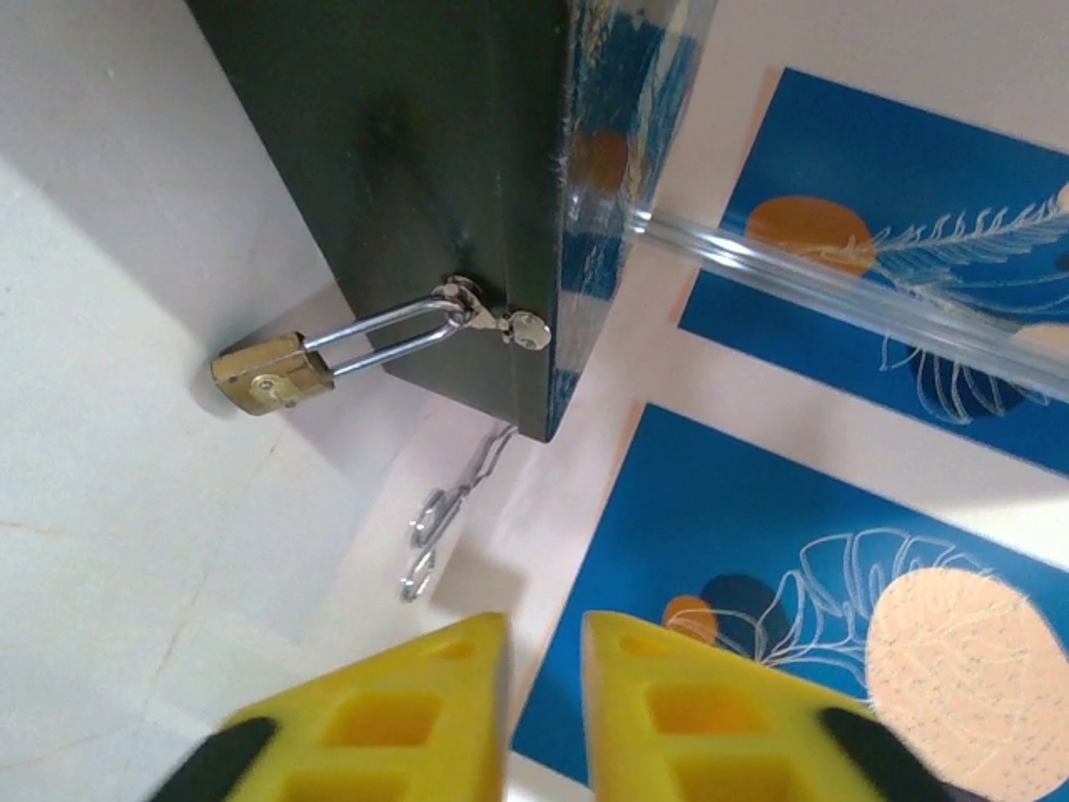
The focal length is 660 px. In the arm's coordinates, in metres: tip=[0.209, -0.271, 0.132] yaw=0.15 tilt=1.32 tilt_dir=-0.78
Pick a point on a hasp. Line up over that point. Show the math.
Hasp: pixel (485, 314)
Spot straight below the gripper: left of the picture
Offset right in the picture ~ 0.071 m
Offset up in the picture ~ -0.088 m
Picture right, in the arm's axes = (cos(yaw), sin(yaw)) = (cos(0.15), sin(0.15)) = (0.989, 0.149)
Picture up, in the arm's axes = (-sin(yaw), cos(yaw)) = (-0.149, 0.989)
Move = offset right * picture right + offset up * picture up = 0.071 * (0.989, 0.149) + (-0.088) * (-0.149, 0.989) = (0.083, -0.076) m
Goal = tip + move = (0.209, -0.271) + (0.083, -0.076) = (0.292, -0.347) m
Distance to move = sqrt(0.083**2 + (-0.076)**2) = 0.113 m
Lined up to begin with (within 0.02 m)? 0.113 >= 0.02, so no
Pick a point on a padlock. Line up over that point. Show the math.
Padlock: pixel (268, 373)
Spot straight below the gripper: left of the picture
Offset right in the picture ~ 0.028 m
Offset up in the picture ~ -0.077 m
Picture right, in the arm's axes = (cos(yaw), sin(yaw)) = (cos(0.15), sin(0.15)) = (0.989, 0.149)
Picture up, in the arm's axes = (-sin(yaw), cos(yaw)) = (-0.149, 0.989)
Move = offset right * picture right + offset up * picture up = 0.028 * (0.989, 0.149) + (-0.077) * (-0.149, 0.989) = (0.039, -0.072) m
Goal = tip + move = (0.209, -0.271) + (0.039, -0.072) = (0.248, -0.343) m
Distance to move = sqrt(0.039**2 + (-0.072)**2) = 0.082 m
Lined up to begin with (within 0.02 m)? 0.082 >= 0.02, so no
